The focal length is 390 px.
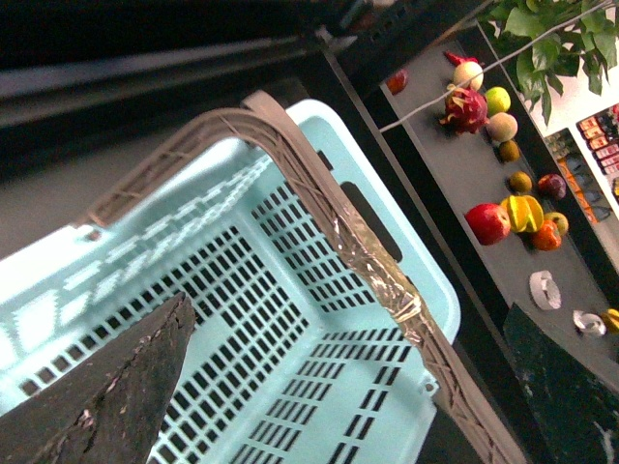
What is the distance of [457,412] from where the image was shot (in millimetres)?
202

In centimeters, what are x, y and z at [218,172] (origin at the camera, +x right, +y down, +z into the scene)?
(-6.9, -4.9, 29.0)

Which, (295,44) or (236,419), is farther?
(295,44)

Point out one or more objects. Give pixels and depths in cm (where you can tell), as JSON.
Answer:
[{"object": "taped handle", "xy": [372, 255], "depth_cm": 17.9}, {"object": "basket", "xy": [426, 291]}]

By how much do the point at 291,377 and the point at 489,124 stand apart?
0.999m

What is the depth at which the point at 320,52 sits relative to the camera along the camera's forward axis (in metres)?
0.633

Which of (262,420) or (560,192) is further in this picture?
(560,192)

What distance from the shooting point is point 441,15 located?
0.562 m

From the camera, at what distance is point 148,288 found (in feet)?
1.384

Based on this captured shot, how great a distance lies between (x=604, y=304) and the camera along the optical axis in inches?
51.75

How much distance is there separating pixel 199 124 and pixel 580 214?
145.1 cm

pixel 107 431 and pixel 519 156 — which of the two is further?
pixel 519 156

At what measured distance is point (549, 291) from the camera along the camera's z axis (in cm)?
104.8

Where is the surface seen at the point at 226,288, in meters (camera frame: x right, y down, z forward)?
(-0.103, 0.064, 0.483)

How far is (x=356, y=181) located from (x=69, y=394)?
1.275ft

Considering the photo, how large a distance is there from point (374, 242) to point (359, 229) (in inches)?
0.46

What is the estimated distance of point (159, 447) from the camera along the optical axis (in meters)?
0.377

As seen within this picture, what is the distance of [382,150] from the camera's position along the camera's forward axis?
665mm
